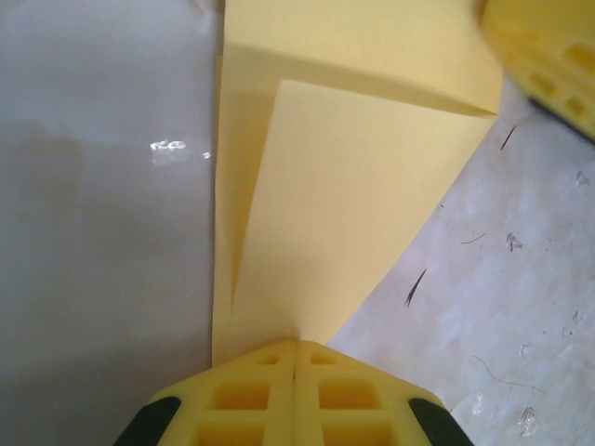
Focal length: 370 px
the point at (42, 375) depth - 6.7cm.
the point at (495, 166) depth beyond the paper near (353, 214) - 3.3cm.
distance between the paper near (353, 214) and the marbled counter near (521, 306) - 10.5cm.
estimated depth of the marbled counter near (521, 306) - 15.0cm.
depth to the point at (73, 372) - 7.0cm.
estimated depth of the point at (209, 118) - 7.4cm.
the point at (53, 122) z distance from camera - 6.1cm.
measured depth of the point at (376, 59) - 8.8cm.
